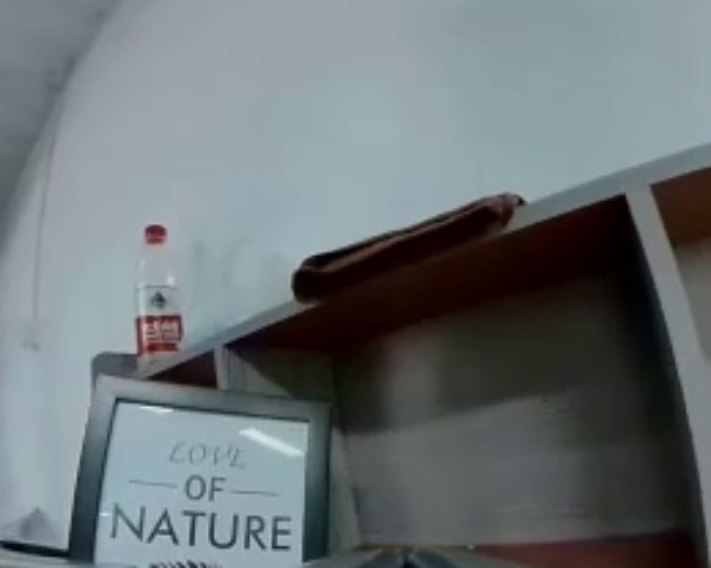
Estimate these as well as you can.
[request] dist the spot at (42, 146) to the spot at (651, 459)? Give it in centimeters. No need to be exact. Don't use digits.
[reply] Two hundred forty centimetres.
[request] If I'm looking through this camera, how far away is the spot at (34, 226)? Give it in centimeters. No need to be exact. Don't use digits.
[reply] One hundred fifty-one centimetres.
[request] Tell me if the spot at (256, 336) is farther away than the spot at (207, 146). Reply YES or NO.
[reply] NO.
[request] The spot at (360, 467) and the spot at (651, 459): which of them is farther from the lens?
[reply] The spot at (360, 467).
